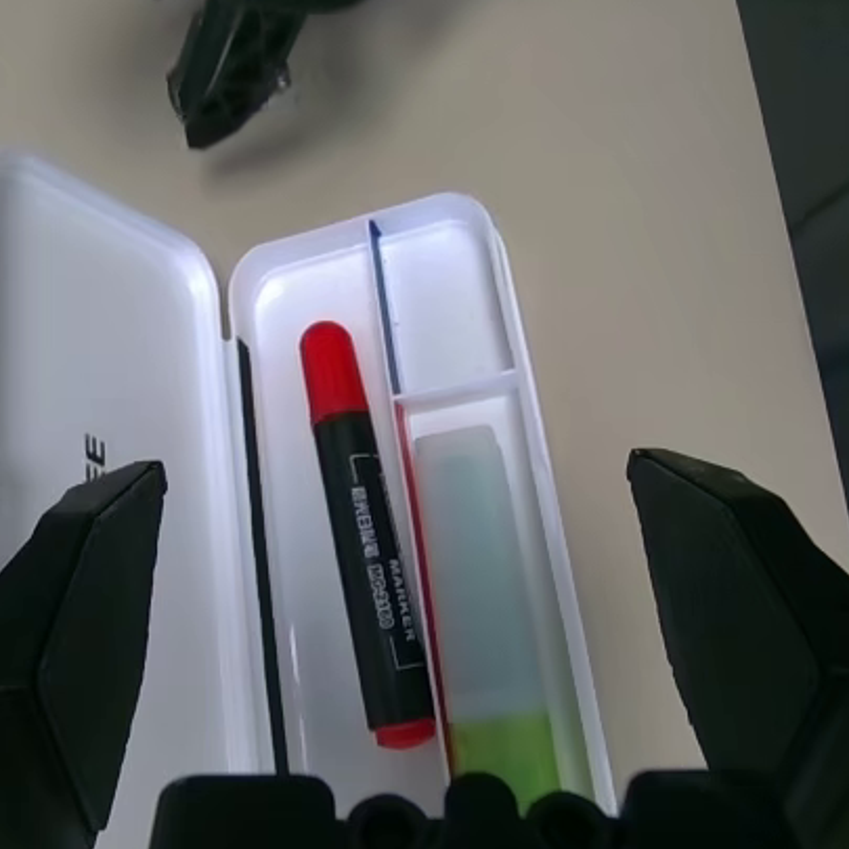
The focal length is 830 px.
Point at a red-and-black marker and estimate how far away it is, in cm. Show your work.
Position in the image: (374, 581)
Edges: (328, 321), (407, 748)
Size in pixels = √((407 − 328)² + (748 − 321)²) = 434 px
True size ≈ 12.5 cm
Distance from the camera = focal length × true size ÷ size in pixels = 830 × 12.5 ÷ 434 = 23.9 cm
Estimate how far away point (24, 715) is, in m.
0.079
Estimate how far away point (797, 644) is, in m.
0.078
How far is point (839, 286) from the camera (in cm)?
39.0
